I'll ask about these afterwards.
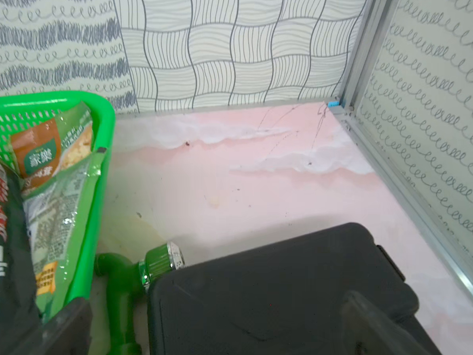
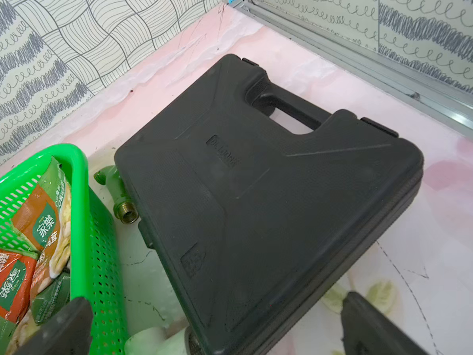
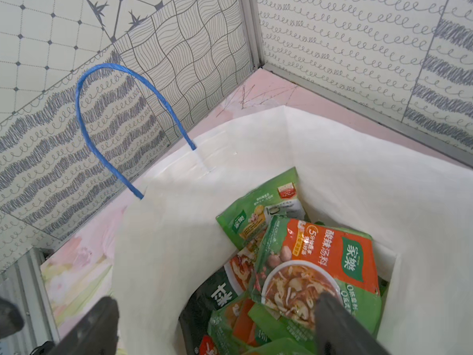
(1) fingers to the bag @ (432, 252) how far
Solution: About 252 mm
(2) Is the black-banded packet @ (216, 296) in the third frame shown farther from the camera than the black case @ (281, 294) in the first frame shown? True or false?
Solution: True
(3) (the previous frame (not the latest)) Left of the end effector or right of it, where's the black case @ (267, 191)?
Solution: Right
